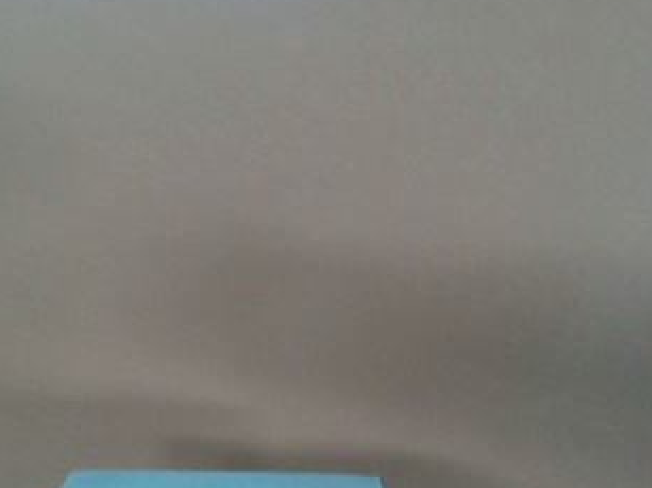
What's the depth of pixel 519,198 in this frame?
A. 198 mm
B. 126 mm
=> A
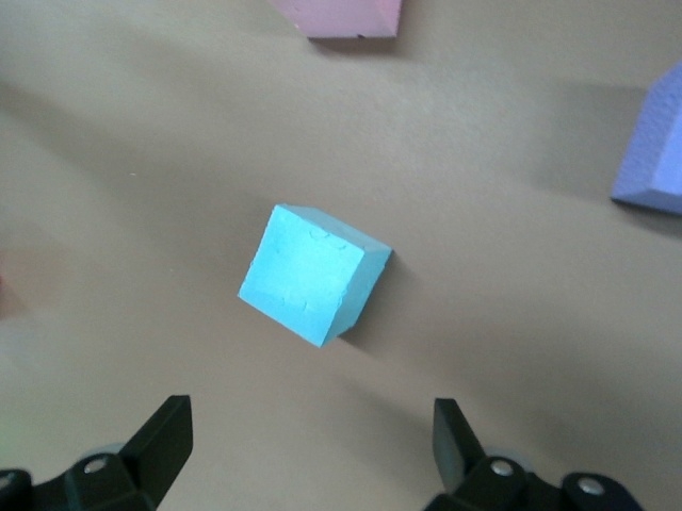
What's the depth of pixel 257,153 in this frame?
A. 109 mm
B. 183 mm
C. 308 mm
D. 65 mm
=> C
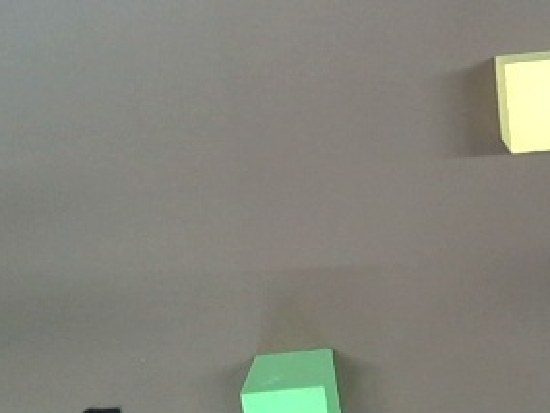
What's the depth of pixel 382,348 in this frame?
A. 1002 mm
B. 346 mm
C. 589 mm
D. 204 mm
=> C
